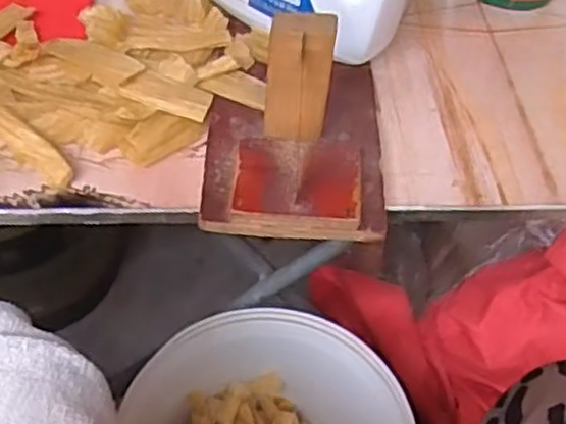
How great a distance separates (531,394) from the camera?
1.442 ft

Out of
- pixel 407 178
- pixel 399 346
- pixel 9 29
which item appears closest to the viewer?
pixel 407 178

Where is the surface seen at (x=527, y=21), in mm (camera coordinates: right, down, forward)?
(208, -162, 642)

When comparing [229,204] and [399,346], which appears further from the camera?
[399,346]

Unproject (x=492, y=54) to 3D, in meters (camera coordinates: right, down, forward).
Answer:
(0.169, -0.128, 0.613)

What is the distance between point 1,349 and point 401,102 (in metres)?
0.328

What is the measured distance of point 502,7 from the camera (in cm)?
65.2

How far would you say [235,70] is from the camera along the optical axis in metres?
0.549

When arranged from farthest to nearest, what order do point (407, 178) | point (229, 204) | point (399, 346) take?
1. point (399, 346)
2. point (407, 178)
3. point (229, 204)

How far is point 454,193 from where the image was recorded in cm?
51.6

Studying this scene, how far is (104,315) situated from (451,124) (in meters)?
0.617

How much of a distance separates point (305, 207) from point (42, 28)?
10.82 inches

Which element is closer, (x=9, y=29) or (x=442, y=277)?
(x=9, y=29)

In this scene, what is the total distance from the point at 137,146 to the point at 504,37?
1.054ft

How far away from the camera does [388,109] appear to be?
22.27 inches

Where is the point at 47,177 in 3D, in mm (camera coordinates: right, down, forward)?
(-156, -23, 499)

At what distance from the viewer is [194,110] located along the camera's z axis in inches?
20.89

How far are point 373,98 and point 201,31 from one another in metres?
0.144

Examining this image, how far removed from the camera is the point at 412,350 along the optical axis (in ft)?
2.884

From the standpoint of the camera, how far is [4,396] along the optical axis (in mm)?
438

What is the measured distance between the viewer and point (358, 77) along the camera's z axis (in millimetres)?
566

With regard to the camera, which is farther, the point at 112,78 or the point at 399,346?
the point at 399,346
